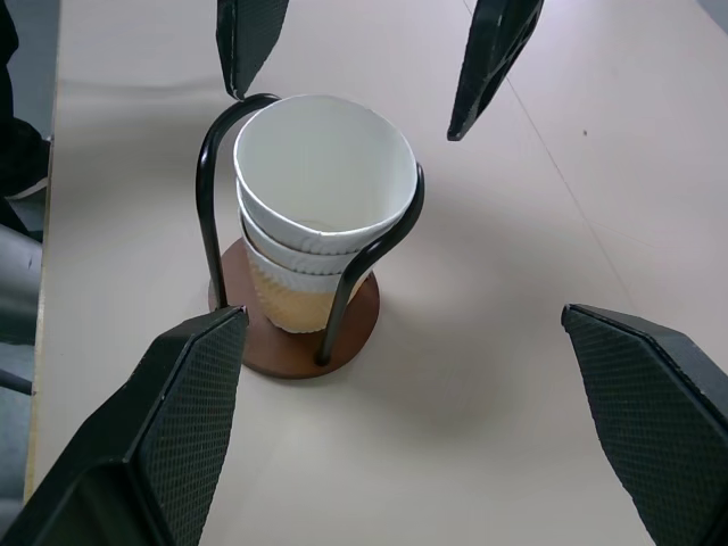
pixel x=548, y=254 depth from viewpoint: 34 cm
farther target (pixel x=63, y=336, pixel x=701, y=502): pixel x=63, y=336
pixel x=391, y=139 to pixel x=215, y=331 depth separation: 10 cm
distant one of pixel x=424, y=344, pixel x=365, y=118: pixel x=424, y=344
